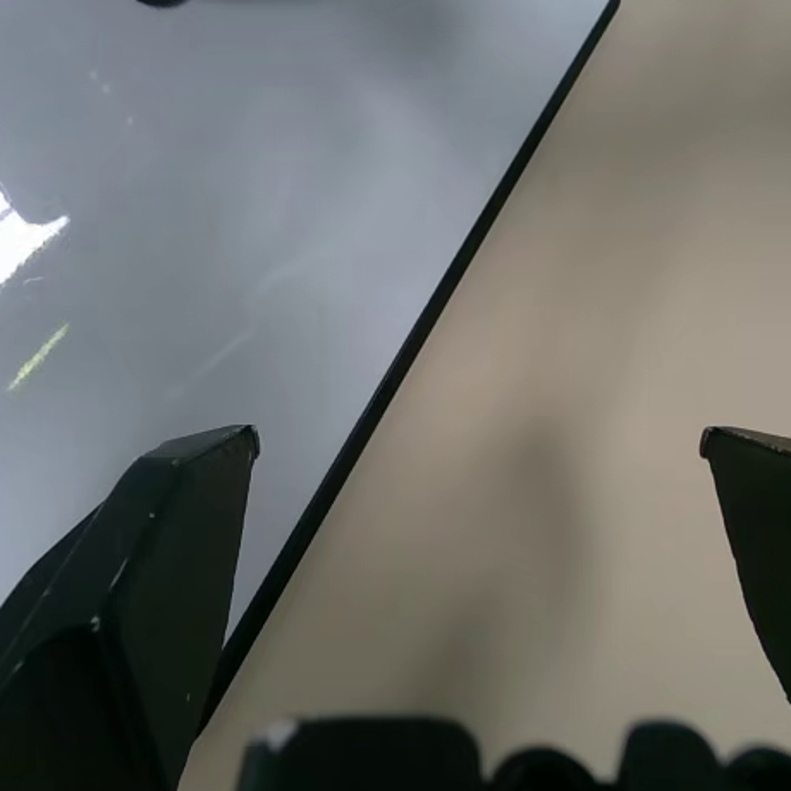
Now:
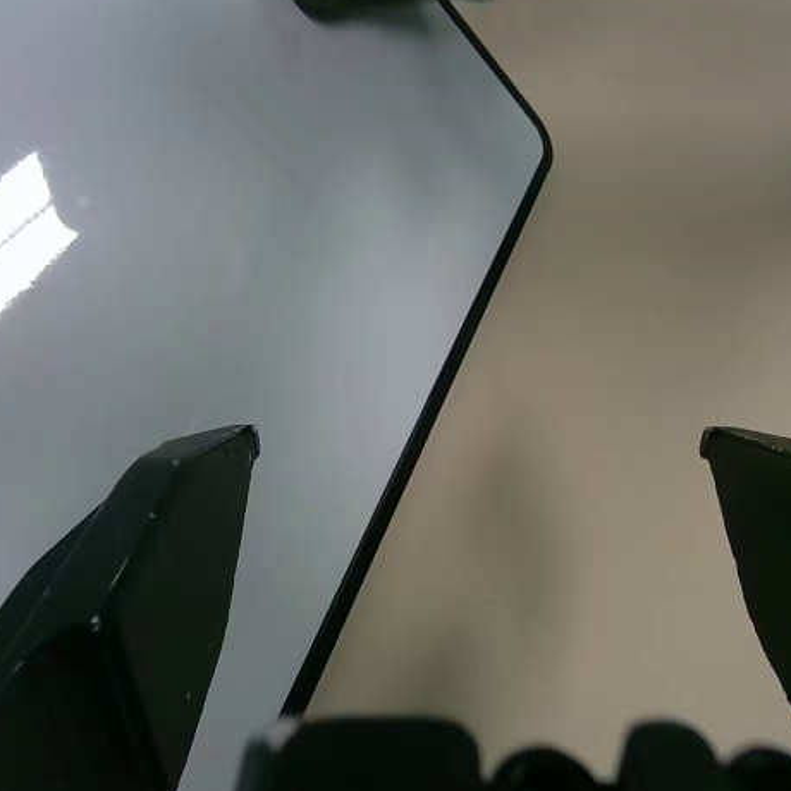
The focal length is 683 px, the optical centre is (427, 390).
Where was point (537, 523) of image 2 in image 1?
[580, 338]
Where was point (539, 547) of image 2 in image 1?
[580, 358]
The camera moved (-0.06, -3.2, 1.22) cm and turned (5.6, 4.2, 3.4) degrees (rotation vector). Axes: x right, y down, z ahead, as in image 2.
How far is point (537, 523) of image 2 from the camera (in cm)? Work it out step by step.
Same point in image 1: (580, 338)
Lens distortion: small
Without the rotation = (580, 338) rotated by (-5.6, -4.2, -3.4) degrees = (526, 398)
Shift in y = 398 - 523 = -125 px
Pixels from centre = 398 - 390 = 8 px
Depth = (focal length * move down - pixels from centre * move ahead) / shift = (683 * (-3.2) - 8 * 1.22) / (-125) = (-2185.6 - 9.76) / (-125) = -2195.36 / (-125) = 17.6 cm
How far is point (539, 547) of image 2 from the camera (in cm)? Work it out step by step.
Same point in image 1: (580, 358)
Lens distortion: small
Without the rotation = (580, 358) rotated by (-5.6, -4.2, -3.4) degrees = (528, 417)
Shift in y = 417 - 547 = -130 px
Pixels from centre = 417 - 390 = 27 px
Depth = (focal length * move down - pixels from centre * move ahead) / shift = (683 * (-3.2) - 27 * 1.22) / (-130) = (-2185.6 - 32.94) / (-130) = -2218.54 / (-130) = 17.1 cm
